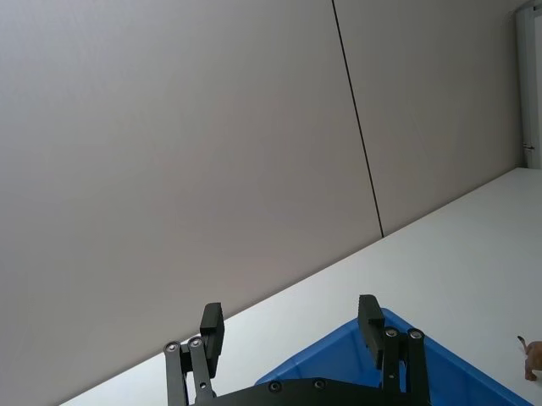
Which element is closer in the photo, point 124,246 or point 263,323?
point 124,246

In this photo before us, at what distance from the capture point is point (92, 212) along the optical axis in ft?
1.557

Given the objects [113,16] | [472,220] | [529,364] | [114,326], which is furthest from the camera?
[472,220]

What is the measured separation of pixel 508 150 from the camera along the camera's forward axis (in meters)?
0.794

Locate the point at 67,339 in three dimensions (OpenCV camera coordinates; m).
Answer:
(-0.302, 0.209, 0.486)

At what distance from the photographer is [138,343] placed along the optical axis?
0.529 metres

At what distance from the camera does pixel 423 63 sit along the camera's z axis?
65.5cm

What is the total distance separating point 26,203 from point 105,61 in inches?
8.61

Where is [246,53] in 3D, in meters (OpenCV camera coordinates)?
(-0.040, -0.228, 0.525)

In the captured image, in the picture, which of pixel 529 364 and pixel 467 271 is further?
pixel 467 271

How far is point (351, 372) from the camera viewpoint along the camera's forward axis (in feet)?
1.243

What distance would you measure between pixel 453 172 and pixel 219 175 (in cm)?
52.9

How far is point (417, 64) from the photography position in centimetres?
65.0

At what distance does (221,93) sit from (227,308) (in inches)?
14.21

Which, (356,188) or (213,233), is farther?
(356,188)

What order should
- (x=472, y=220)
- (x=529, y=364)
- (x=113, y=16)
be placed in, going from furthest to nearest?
(x=472, y=220)
(x=113, y=16)
(x=529, y=364)

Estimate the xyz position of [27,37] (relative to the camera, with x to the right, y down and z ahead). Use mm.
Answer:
(-308, -202, 416)

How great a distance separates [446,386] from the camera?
1.050ft

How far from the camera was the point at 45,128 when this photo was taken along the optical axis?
0.437 meters

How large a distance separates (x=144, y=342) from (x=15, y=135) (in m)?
0.354

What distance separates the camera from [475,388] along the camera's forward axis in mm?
286

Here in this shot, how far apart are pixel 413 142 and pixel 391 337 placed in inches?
24.04

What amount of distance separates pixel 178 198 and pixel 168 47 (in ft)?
0.728
